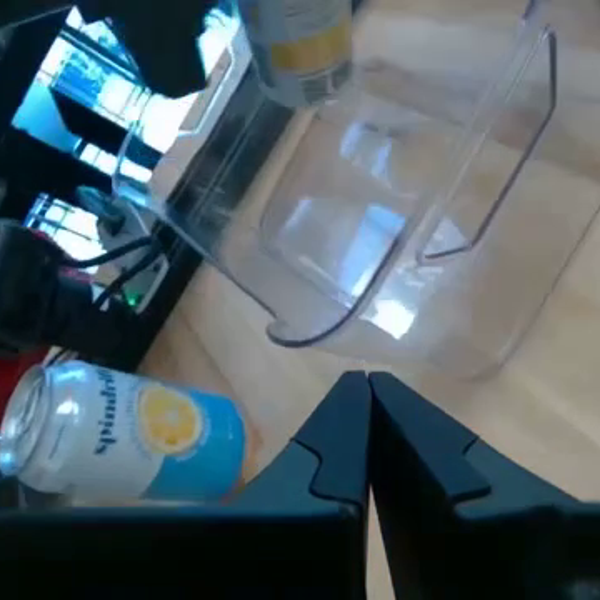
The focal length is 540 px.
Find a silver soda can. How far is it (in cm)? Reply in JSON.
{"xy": [117, 435], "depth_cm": 27.0}
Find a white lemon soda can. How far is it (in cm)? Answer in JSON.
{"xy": [299, 30], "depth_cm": 25.4}
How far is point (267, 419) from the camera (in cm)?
32.9
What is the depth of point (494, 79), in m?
0.290
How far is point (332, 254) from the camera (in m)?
0.337
